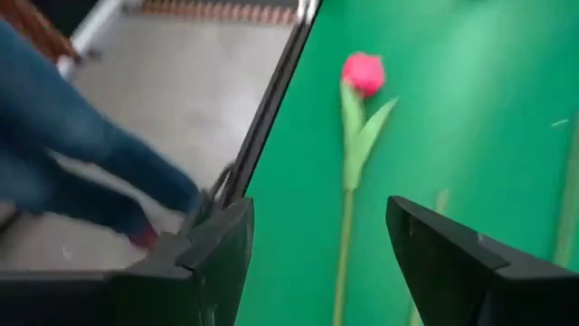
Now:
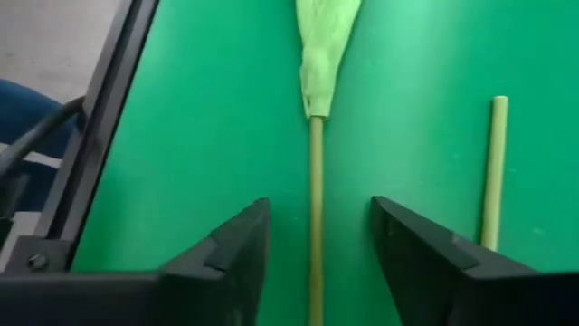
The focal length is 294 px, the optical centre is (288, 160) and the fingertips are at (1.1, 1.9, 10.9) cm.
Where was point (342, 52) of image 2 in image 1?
[367, 155]
